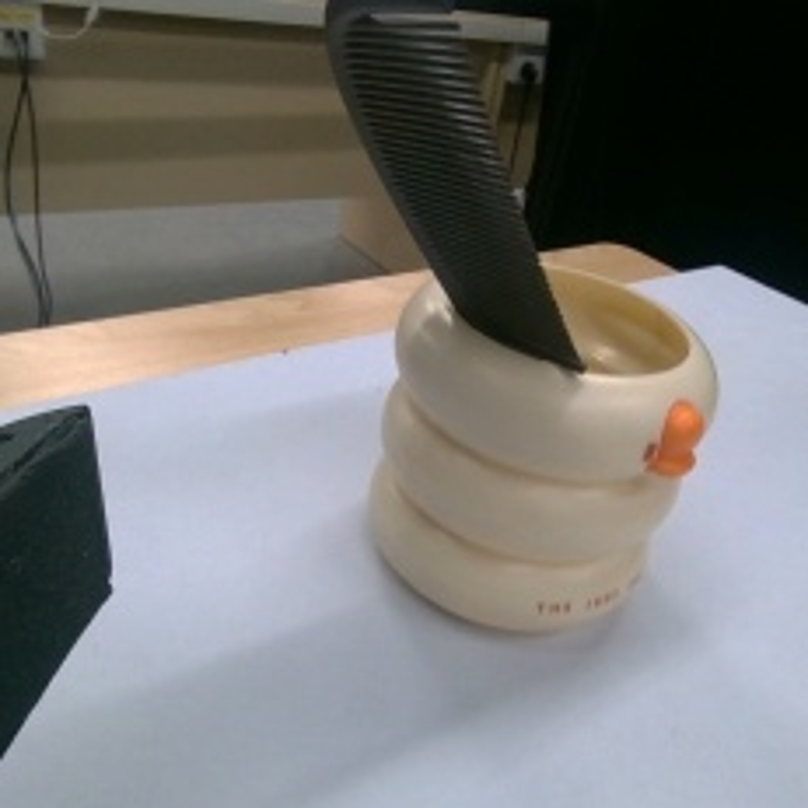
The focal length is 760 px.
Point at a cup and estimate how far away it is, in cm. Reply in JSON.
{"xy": [536, 463], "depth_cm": 21.5}
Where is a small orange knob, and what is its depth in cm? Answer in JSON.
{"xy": [669, 456], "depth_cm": 21.2}
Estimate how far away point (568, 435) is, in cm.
20.8
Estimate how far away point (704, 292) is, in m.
0.552
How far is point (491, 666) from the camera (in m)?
0.247
